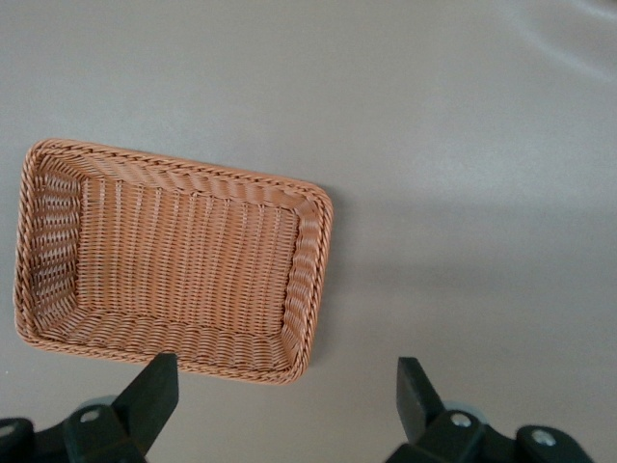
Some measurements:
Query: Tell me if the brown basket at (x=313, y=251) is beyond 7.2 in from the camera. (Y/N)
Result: Y
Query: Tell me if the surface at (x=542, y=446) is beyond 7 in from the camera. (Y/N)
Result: N
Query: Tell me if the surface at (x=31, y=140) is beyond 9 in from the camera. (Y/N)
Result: Y
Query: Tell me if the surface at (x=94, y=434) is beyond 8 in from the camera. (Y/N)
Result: N
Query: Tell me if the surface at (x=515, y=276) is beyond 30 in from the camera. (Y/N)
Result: N
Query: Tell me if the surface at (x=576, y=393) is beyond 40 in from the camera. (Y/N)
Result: N
